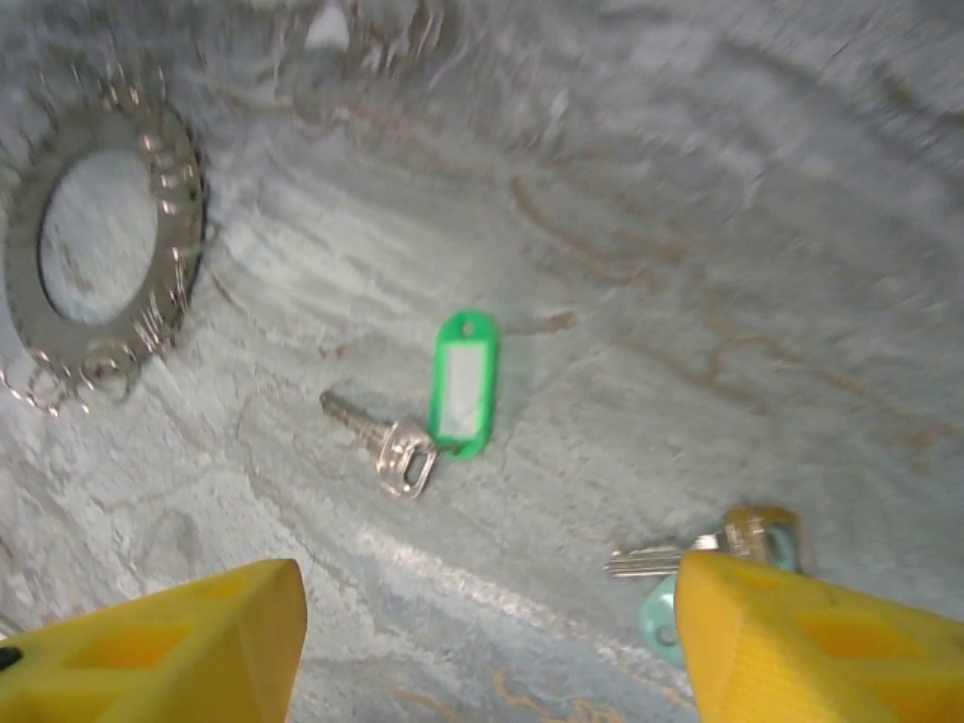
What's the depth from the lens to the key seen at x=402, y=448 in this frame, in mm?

~201 mm.

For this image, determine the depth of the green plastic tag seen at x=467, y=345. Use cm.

~19.4 cm.

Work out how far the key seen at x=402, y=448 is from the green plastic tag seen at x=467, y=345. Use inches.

~1.7 in.

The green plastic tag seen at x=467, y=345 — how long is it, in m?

~0.049 m.

